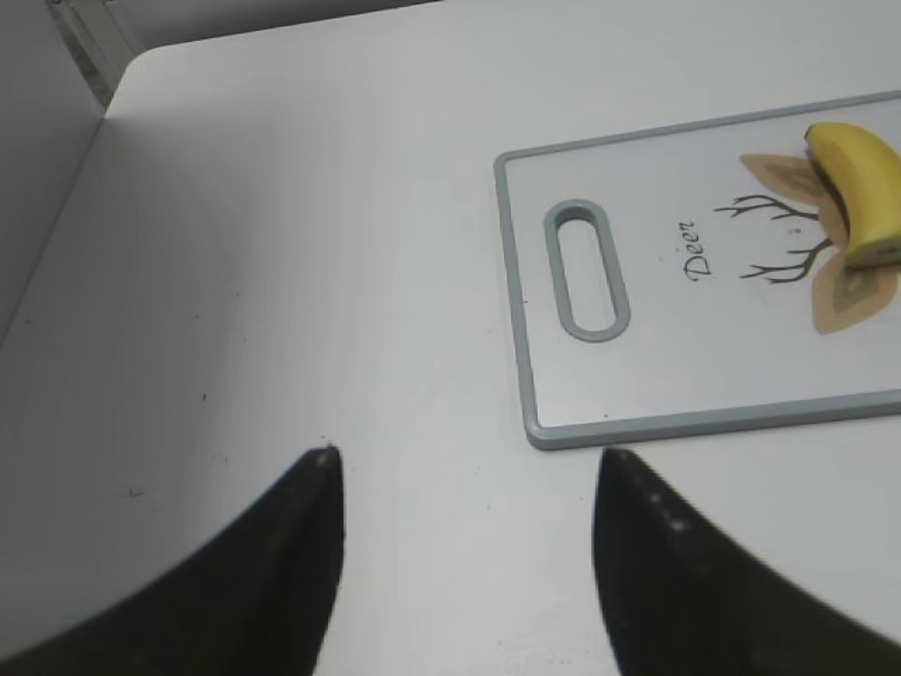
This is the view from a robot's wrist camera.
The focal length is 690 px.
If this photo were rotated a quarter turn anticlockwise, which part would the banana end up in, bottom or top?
top
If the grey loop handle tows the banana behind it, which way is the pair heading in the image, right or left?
left
